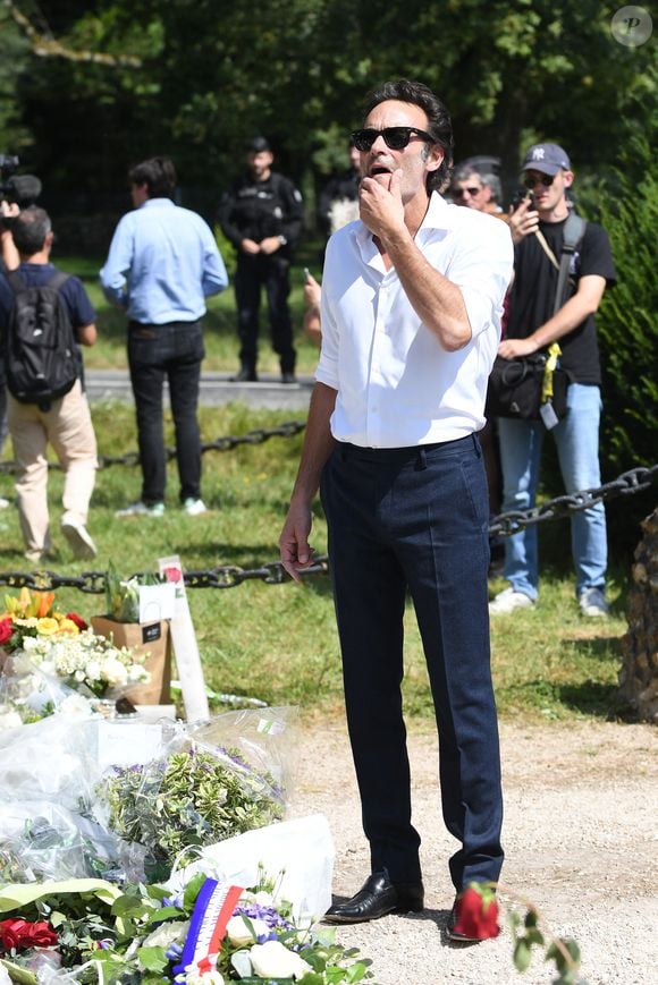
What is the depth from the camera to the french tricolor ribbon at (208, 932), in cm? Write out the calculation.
Edge pixels: (213, 878), (176, 975)
Actual span parallel to the image plane ≈ 22.9 cm
Apparent span = √((213 − 176)² + (975 − 878)²) = 104 px
Focal length ≈ 2720 px
Depth = focal length × actual span ÷ apparent span = 2720 × 22.9 ÷ 104 = 598.9 cm
